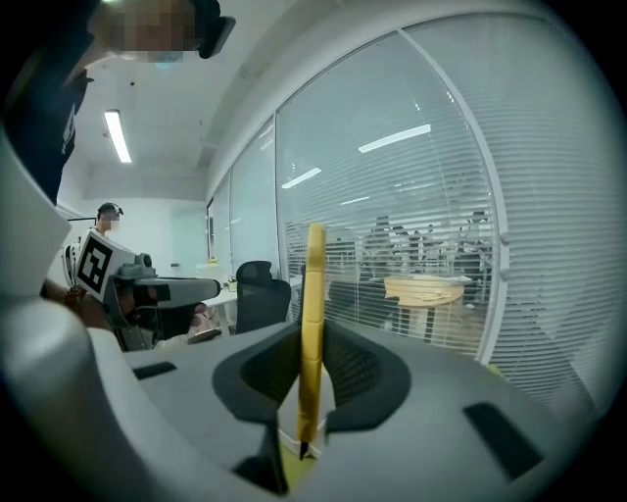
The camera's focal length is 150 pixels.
- The spot at (315, 136) vs the spot at (355, 144): how much deeper into the scene is the first?
- 0.146 meters
- From this vantage point, how far off is the utility knife at pixel (312, 295)?
- 0.101 meters
- I need the actual distance from the spot at (348, 298) to the utility knife at pixel (312, 295), not the on-screen one.
- 0.620 meters
- Which lies at the greater depth: the spot at (208, 230) or the spot at (269, 184)?
- the spot at (208, 230)
- Check which of the spot at (227, 229) and the spot at (348, 298) is farther from the camera.
- the spot at (227, 229)
- Looking at this photo, what's the depth of the spot at (282, 330)?
- 0.088 meters
- Straight-line distance, the spot at (355, 144) to the spot at (282, 330)?
- 0.737 meters
